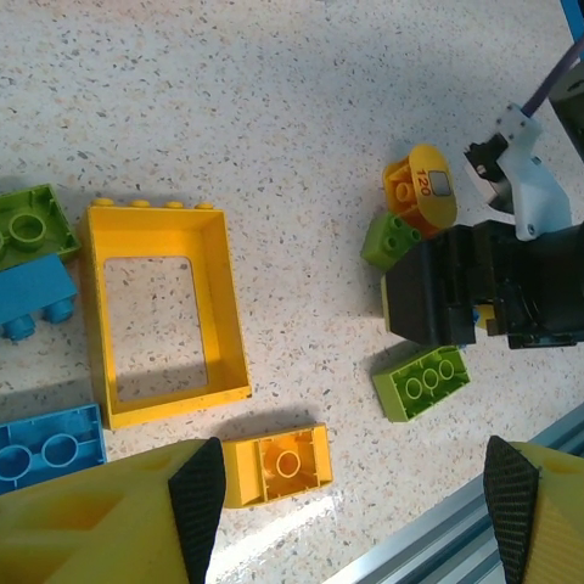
1. Suppose a calibration error shifted a marker from the lone green brick at [422, 381] to the studs-up green brick at [9, 231]. In which direction is the shift, right or left?
(a) right
(b) left
b
2. Scanning the image column by column from right to left, which do you reach first, the studs-up green brick at [9, 231] or the lone green brick at [422, 381]?
(a) the studs-up green brick
(b) the lone green brick
b
3. In a depth map coloured red for near and blue for far, would the lone green brick at [422, 381] be bluer than the studs-up green brick at [9, 231]?
(a) no
(b) yes
b
